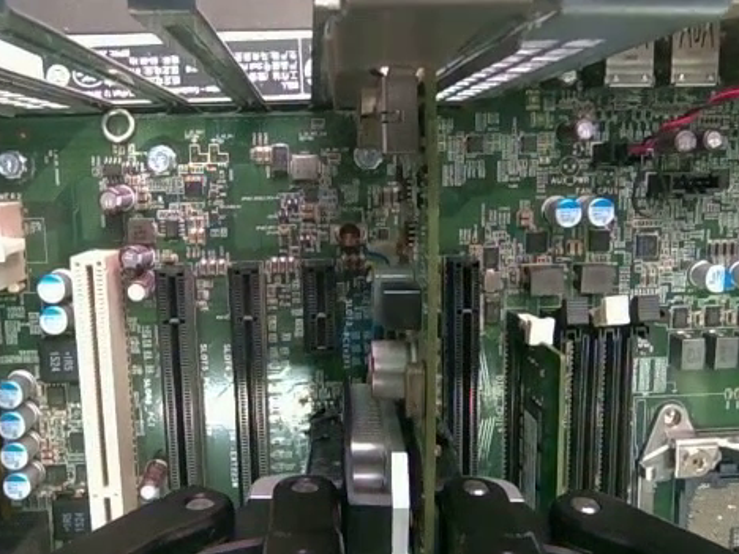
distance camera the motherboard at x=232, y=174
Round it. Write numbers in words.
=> seventeen centimetres
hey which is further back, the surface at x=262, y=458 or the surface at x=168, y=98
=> the surface at x=262, y=458
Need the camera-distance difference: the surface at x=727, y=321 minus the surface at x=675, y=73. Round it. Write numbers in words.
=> three centimetres
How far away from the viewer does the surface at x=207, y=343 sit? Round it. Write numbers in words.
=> eighteen centimetres
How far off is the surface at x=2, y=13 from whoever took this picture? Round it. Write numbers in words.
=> six centimetres
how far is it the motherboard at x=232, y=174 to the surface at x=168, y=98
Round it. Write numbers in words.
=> three centimetres
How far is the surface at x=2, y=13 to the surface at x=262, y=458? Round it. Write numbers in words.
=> fifteen centimetres
